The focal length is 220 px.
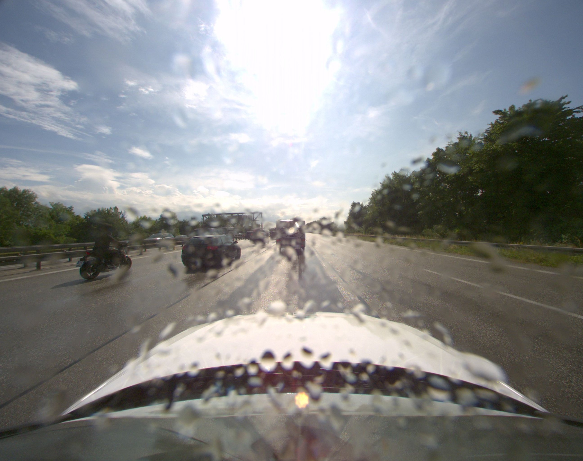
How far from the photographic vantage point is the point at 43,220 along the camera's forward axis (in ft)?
110

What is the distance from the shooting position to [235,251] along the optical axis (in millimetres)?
11562

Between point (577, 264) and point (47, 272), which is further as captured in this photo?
point (47, 272)

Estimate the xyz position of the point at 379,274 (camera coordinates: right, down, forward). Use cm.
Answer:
(286, 152, 747)

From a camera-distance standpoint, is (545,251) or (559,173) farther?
(559,173)

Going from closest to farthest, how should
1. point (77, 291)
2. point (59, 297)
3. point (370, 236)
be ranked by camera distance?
point (59, 297), point (77, 291), point (370, 236)

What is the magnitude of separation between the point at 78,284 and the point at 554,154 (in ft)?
71.0

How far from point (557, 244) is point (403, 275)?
946 cm

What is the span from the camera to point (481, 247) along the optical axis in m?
12.3

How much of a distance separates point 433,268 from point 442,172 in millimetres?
14743

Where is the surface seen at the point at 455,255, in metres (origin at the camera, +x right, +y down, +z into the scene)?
(9.10, 1.49, 12.43)

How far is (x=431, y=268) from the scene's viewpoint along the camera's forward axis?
8.34 meters

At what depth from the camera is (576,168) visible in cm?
1071

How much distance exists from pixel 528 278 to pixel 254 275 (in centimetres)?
850

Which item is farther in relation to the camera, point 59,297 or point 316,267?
point 316,267

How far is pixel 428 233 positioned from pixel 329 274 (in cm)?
1992

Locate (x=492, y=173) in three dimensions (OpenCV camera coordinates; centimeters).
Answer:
(1301, -362, 1441)

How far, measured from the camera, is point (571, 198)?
38.0ft

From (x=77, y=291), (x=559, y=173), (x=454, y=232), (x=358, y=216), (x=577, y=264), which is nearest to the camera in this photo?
(x=77, y=291)

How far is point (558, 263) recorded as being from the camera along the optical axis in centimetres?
855

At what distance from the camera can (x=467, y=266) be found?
886 cm

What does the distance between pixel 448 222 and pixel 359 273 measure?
59.8 ft

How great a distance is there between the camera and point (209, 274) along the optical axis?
8.97 meters
